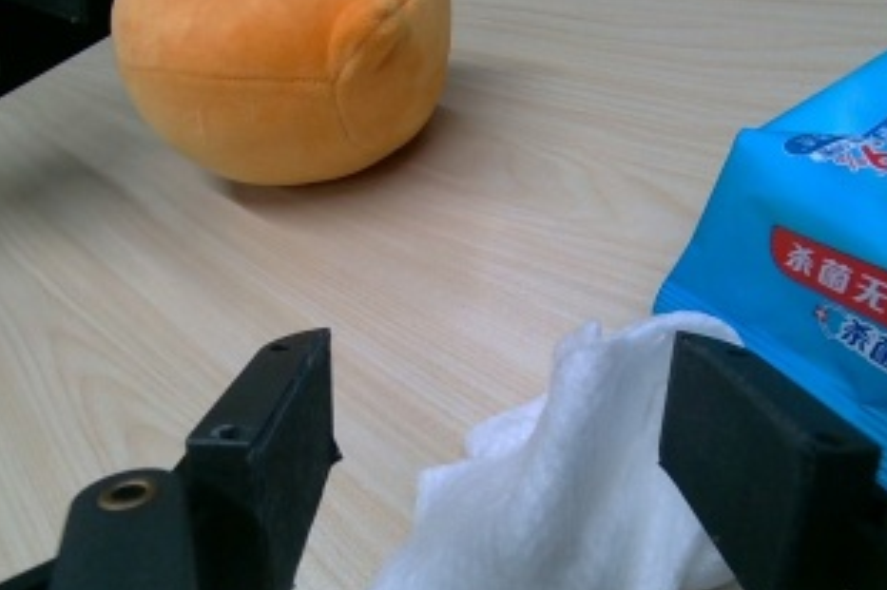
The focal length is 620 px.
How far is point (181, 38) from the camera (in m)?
0.224
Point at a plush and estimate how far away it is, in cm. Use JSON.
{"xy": [286, 78], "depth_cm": 22.3}
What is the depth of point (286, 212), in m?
0.279
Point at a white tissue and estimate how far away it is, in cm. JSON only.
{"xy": [554, 551], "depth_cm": 12.2}
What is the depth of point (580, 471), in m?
0.125
